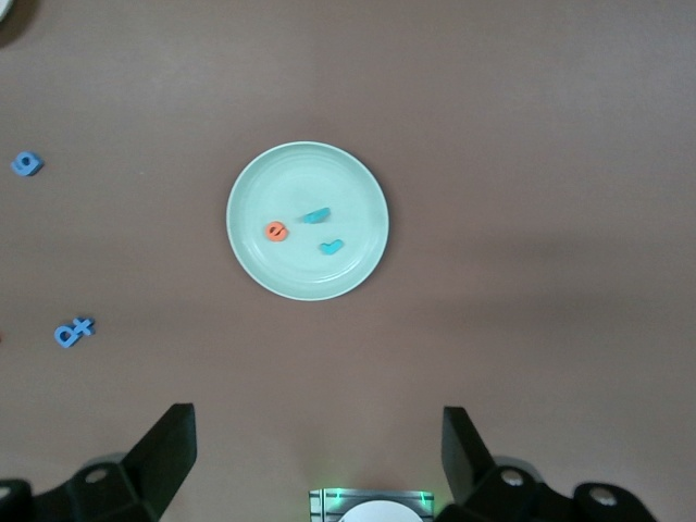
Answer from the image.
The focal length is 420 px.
| left or right from the fingertips to the blue plate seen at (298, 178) | Left |
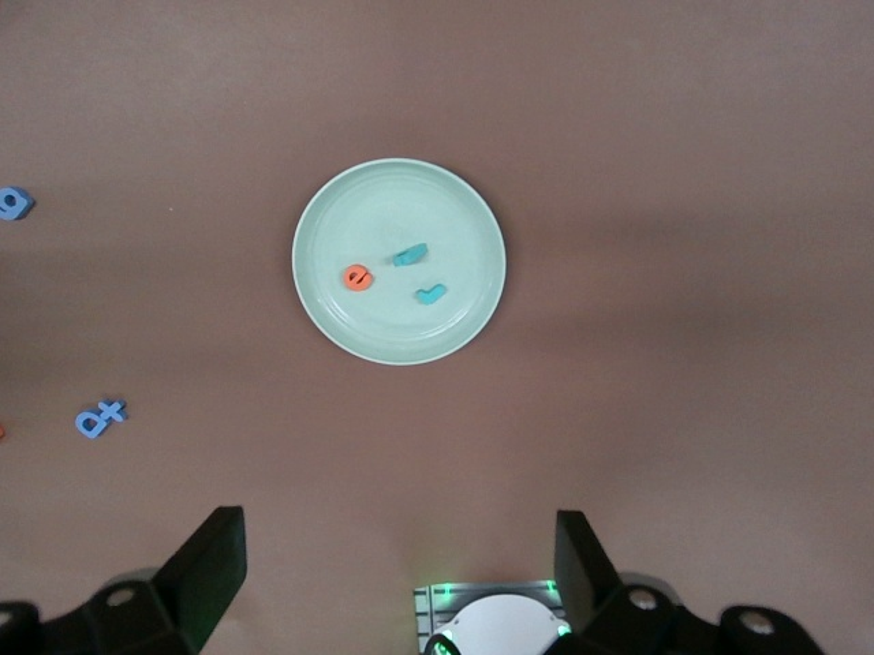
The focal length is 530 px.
| left or right from the fingertips to the pale green plate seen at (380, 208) | Left |
